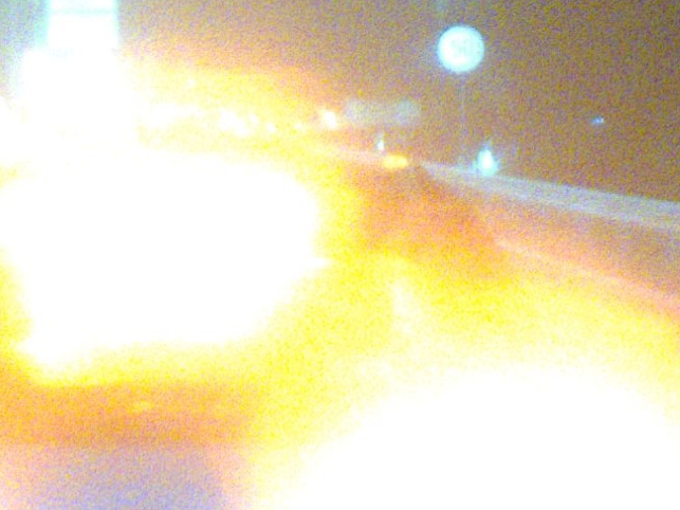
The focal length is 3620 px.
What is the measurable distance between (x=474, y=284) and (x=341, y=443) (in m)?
0.41

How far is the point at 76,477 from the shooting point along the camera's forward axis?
17.8 ft

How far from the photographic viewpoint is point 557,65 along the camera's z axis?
63625 millimetres

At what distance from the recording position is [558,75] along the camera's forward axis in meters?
63.6

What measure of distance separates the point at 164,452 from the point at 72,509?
166mm

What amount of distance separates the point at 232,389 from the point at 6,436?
354 mm

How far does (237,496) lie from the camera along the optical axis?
5.42 metres

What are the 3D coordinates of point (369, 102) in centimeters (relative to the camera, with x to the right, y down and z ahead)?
(4, -22, 530)

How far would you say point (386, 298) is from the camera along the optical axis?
5.66 metres

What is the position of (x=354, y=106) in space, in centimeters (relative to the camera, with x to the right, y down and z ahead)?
(2, -23, 553)

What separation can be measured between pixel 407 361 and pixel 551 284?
1.16 ft

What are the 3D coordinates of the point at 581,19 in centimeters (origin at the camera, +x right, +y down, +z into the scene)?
(422, -410, 6356)

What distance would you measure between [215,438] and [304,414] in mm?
160

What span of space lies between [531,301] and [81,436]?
80 cm

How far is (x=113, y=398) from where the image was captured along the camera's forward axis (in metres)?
5.54

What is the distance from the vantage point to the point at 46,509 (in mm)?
5419

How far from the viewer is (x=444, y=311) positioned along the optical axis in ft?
18.5

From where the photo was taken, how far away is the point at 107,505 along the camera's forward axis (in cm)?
544
